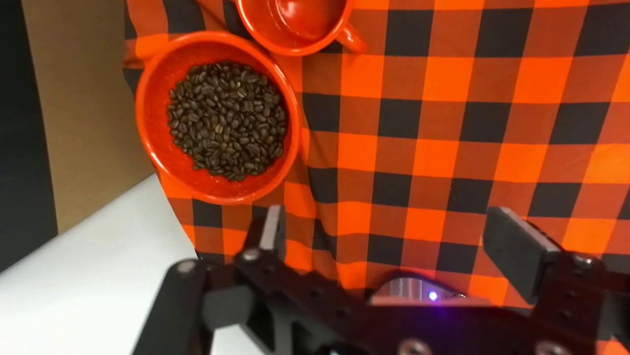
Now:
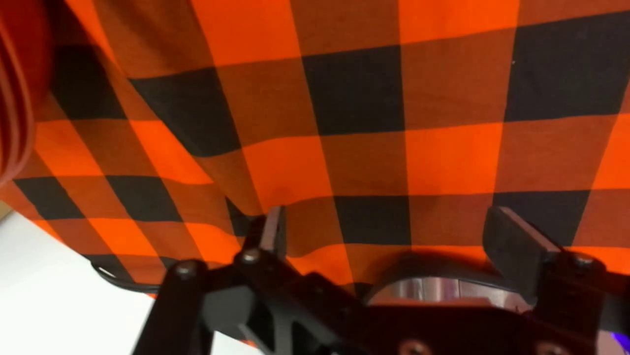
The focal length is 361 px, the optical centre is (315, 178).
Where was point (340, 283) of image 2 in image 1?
[355, 287]
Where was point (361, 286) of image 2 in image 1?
[368, 290]
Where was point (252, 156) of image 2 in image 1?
[340, 208]
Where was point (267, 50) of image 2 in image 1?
[362, 167]
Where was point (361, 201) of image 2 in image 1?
[382, 238]
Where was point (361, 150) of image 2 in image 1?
[388, 214]
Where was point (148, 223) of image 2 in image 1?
hidden
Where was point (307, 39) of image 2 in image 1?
[379, 167]
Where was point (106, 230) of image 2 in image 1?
[229, 237]
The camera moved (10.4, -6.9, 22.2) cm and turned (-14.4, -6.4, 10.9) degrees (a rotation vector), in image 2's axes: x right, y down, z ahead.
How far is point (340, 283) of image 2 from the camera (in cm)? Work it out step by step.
Same point in image 1: (355, 287)
Lens distortion: small
Corrected for the turn = (355, 287) rotated by (14.4, 6.4, -10.9) degrees = (405, 182)
Shift in y = 182 - 283 = -101 px
Pixels from centre = 182 - 178 = 4 px
Depth = (focal length * move down - pixels from centre * move ahead) / shift = (361 * (-6.9) - 4 * 22.2) / (-101) = (-2490.9 - 88.8) / (-101) = -2579.7 / (-101) = 25.5 cm
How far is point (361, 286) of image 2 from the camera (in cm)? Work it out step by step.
Same point in image 1: (368, 290)
Lens distortion: small
Corrected for the turn = (368, 290) rotated by (14.4, 6.4, -10.9) degrees = (419, 182)
Shift in y = 182 - 286 = -104 px
Pixels from centre = 182 - 178 = 4 px
Depth = (focal length * move down - pixels from centre * move ahead) / shift = (361 * (-6.9) - 4 * 22.2) / (-104) = (-2490.9 - 88.8) / (-104) = -2579.7 / (-104) = 24.8 cm
